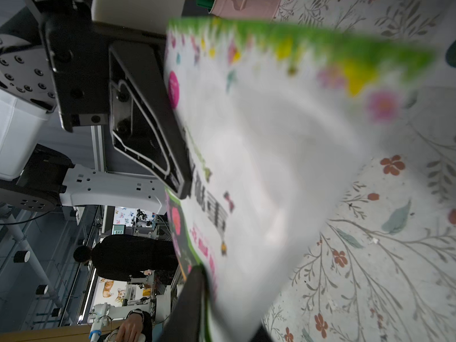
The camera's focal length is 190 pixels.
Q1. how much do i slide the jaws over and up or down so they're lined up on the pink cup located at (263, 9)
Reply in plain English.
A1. The offset is 0.084 metres right and 0.169 metres up.

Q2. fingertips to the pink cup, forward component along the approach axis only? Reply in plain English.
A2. About 0.371 metres.

